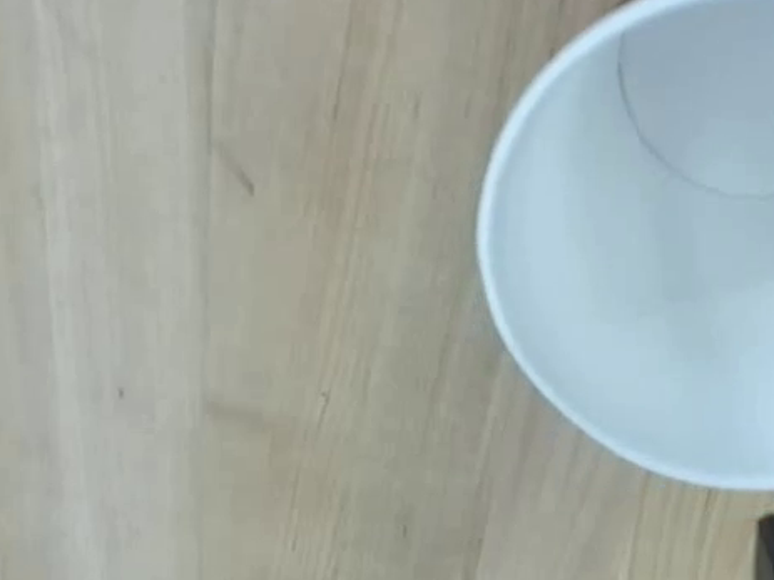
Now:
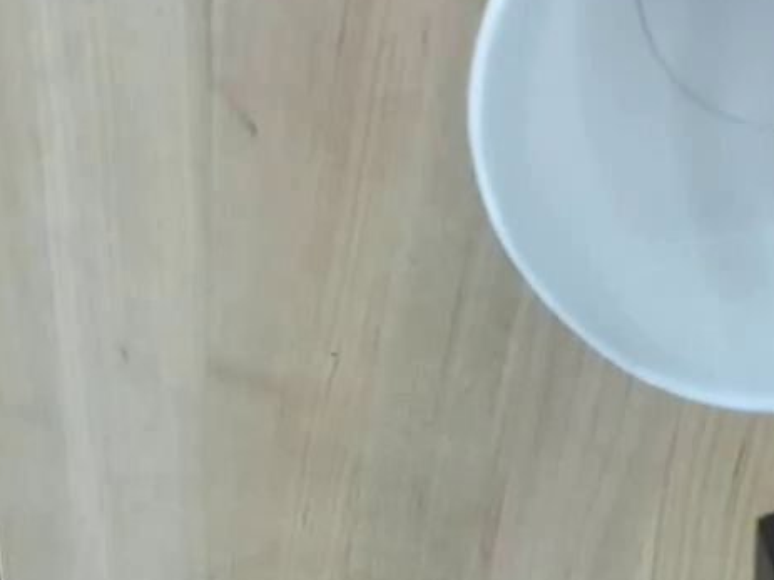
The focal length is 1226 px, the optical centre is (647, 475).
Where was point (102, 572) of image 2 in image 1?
out of view
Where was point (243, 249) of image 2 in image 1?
[238, 297]
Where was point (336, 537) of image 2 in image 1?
[325, 562]
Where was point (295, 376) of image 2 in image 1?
[286, 414]
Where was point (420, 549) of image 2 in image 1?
[405, 573]
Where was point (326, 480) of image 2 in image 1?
[316, 510]
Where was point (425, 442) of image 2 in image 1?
[411, 475]
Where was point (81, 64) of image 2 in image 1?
[83, 125]
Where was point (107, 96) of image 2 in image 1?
[109, 154]
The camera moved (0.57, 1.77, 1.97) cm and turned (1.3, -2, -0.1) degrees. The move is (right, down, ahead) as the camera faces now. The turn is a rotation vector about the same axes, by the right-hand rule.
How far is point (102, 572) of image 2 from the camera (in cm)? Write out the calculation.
Same point in image 1: out of view, so can't triangulate
Estimated depth ≈ 38.6 cm
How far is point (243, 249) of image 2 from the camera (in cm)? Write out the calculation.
Same point in image 1: (238, 297)
Lens distortion: small
With the camera's turn undone = (238, 297) rotated by (-1.3, 2, 0.1) degrees = (286, 326)
Disparity in y = 326 − 249 = 77 px
Pixels from centre = 326 − 475 = -149 px
Depth = (focal length × move down − pixels from centre × move ahead) / disparity = (1226 × 1.77 − (-149) × 1.97) / 77 = (2170.02 − (-293.53)) / 77 = 2463.55 / 77 = 32.0 cm
